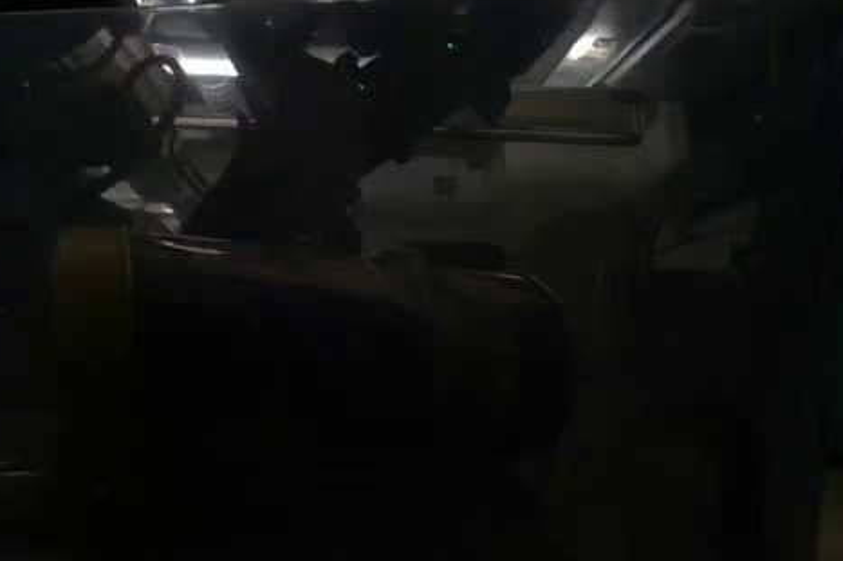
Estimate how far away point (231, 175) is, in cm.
34.9
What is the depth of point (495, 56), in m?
0.386
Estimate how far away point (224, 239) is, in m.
0.359
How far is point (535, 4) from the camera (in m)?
0.345
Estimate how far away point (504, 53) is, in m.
0.378
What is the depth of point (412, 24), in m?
0.385
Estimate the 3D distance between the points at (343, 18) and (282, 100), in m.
0.127
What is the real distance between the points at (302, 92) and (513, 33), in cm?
15.5
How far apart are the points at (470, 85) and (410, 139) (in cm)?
4.9
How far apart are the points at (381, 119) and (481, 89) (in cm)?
7.3
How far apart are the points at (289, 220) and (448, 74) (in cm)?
13.0
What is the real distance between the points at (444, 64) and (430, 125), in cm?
3.7
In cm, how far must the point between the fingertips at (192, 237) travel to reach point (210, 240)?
1.1
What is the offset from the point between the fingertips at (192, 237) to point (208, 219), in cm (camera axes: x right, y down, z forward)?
1.3, -1.0, -1.2
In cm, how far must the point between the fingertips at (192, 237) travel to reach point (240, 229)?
3.0
